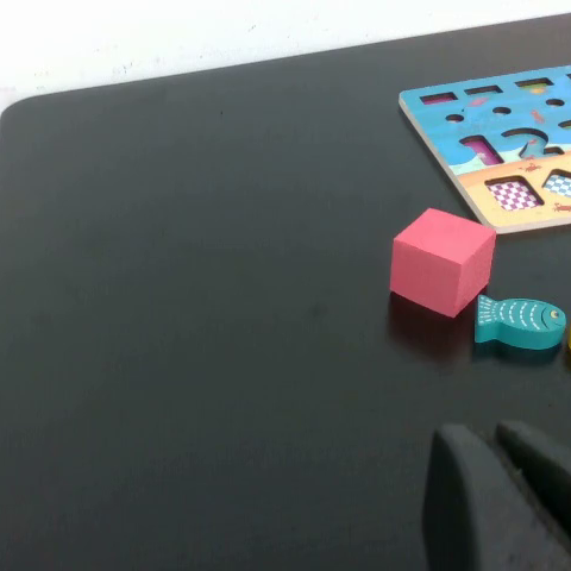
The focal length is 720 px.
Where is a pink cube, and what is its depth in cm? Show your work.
Pixel: (439, 261)
Edge pixels: (393, 246), (489, 279)
Size in the image = sqrt((489 - 393)**2 + (279 - 246)**2) = 102 px
True size ~ 4.7 cm
Depth = focal length * true size / size in the image = 720 * 4.7 / 102 = 33.2 cm
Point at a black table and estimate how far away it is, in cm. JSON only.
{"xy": [181, 296], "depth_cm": 35.4}
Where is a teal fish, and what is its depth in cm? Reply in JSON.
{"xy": [520, 324], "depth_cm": 30.1}
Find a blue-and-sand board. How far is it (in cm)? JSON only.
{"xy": [508, 144], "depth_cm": 43.3}
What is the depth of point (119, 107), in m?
0.529
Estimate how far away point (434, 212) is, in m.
0.339
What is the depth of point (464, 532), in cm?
9.2
